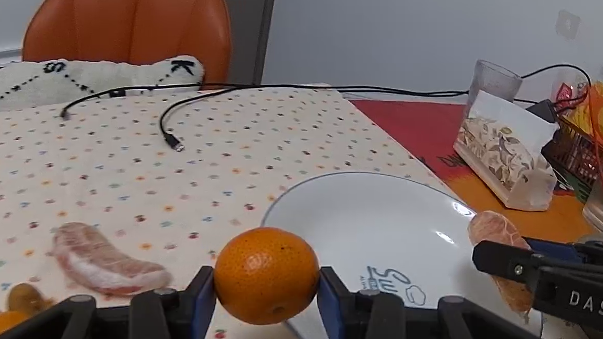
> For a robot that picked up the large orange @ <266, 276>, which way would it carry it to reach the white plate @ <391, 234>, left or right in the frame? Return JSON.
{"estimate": "right"}
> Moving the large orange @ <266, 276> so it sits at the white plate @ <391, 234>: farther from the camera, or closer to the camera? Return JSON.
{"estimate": "farther"}
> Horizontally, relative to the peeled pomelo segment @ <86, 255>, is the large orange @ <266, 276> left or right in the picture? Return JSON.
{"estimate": "right"}
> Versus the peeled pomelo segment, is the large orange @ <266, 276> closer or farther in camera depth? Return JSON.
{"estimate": "closer"}
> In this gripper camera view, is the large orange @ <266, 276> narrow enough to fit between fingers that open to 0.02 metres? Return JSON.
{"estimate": false}
